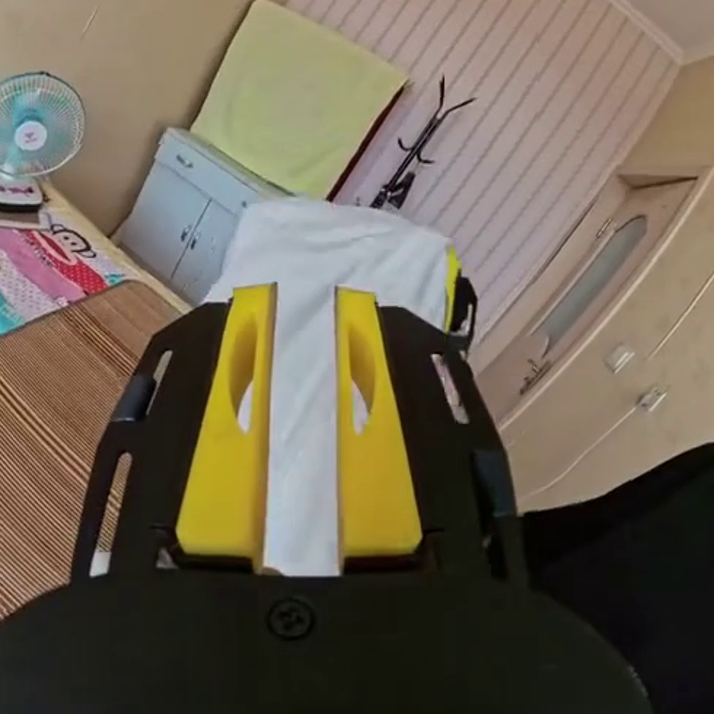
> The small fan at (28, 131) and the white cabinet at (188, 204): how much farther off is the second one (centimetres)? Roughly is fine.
104cm
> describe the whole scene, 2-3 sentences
The view is tilted and looks past a black gripper with yellow fingers at a piece of white fabric. On the left there's a brown striped mat, some colorful bedding with a cartoon face, and a fan. Further back are a pale cabinet, a yellow-green cloth, a dark coat rack by a striped wall, and a door on the right.
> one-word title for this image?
Bedroom
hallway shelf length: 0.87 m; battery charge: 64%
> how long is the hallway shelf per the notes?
0.87 m
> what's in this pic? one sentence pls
A black and yellow gripper holds a white cloth in a bedroom, with a fan, a cabinet and a coat rack behind it.
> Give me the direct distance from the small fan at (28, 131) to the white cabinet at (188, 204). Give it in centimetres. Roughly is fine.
106cm
